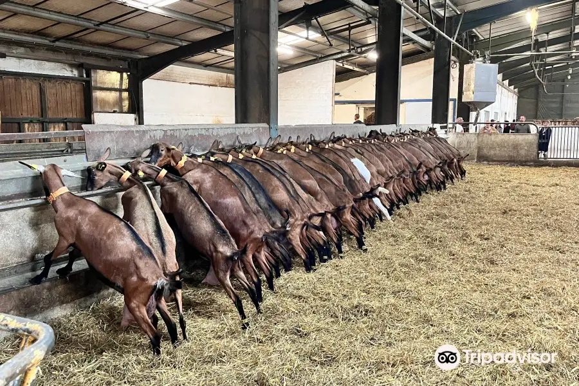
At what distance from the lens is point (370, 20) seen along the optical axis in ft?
42.8

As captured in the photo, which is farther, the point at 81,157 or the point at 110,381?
the point at 81,157

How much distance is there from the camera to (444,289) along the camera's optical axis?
135 inches

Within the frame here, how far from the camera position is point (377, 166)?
249 inches

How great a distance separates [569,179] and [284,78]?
11067 millimetres

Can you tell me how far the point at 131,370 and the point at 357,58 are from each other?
58.8 ft

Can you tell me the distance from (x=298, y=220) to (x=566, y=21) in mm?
18285

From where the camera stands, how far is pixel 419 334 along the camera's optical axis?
2707 millimetres

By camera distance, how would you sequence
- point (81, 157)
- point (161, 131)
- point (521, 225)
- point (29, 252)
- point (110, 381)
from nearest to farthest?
point (110, 381) < point (29, 252) < point (81, 157) < point (161, 131) < point (521, 225)

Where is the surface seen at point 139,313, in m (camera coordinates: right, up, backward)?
(-0.78, -0.63, -2.34)

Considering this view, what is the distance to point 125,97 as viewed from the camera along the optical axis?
41.9ft

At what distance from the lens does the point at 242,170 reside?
3.86m

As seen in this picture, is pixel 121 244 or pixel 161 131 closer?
pixel 121 244

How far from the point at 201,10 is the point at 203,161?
726cm

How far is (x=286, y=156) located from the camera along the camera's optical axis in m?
4.85

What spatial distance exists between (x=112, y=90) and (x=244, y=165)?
9581mm

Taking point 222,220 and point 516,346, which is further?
point 222,220

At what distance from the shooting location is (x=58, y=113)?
1110cm

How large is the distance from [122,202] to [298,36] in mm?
11486

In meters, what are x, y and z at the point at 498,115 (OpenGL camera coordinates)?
(12.49, 4.64, -26.97)

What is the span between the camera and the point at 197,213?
308 cm

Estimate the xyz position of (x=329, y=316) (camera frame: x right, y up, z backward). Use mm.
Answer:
(264, -810, -2965)

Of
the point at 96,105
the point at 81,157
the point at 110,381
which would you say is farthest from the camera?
the point at 96,105
